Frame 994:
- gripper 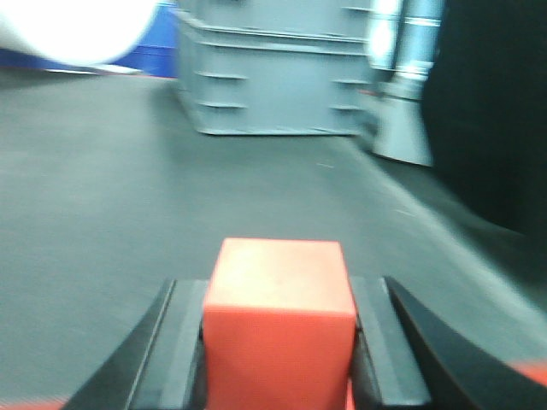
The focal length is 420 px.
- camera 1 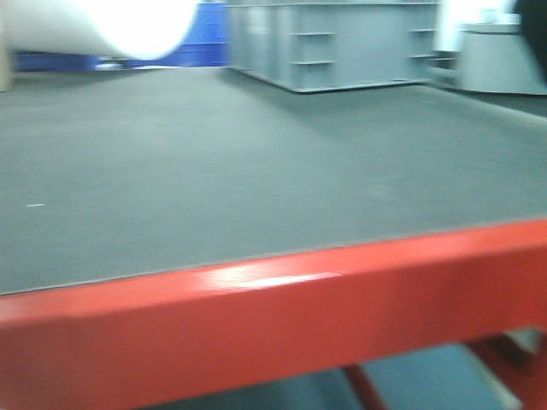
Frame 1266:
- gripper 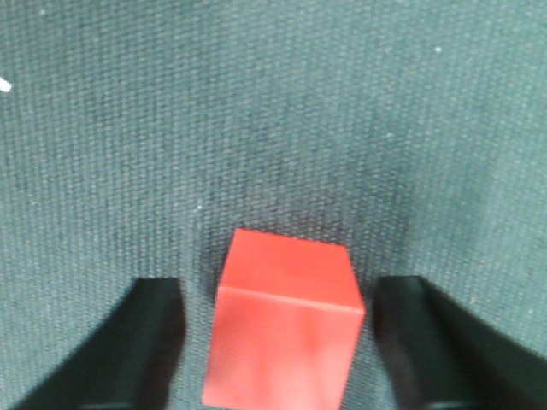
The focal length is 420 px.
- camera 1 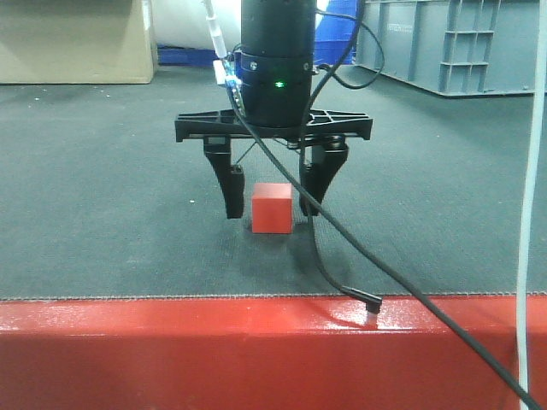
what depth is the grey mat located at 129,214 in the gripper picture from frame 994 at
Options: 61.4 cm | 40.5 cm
61.4 cm
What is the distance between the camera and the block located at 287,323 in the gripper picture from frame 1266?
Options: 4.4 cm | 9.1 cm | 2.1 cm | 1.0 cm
9.1 cm
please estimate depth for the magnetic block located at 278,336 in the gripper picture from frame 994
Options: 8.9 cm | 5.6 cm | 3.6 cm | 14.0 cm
8.9 cm
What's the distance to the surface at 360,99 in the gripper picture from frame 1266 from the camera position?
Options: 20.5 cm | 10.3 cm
10.3 cm
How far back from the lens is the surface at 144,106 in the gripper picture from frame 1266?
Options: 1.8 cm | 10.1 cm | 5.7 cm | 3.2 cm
10.1 cm
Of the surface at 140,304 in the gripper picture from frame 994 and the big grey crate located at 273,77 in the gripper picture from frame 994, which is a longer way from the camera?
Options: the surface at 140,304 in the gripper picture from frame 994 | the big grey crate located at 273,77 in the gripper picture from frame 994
the big grey crate located at 273,77 in the gripper picture from frame 994
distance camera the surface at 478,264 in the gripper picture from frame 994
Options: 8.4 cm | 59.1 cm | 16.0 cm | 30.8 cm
59.1 cm
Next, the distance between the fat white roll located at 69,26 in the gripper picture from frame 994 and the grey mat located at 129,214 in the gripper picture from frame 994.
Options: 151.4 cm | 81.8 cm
81.8 cm
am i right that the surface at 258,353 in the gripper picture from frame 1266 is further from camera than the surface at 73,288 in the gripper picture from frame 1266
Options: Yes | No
No
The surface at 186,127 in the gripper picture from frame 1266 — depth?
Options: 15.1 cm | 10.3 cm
10.3 cm
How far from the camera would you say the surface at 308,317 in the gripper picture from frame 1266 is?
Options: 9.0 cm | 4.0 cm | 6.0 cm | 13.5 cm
9.0 cm
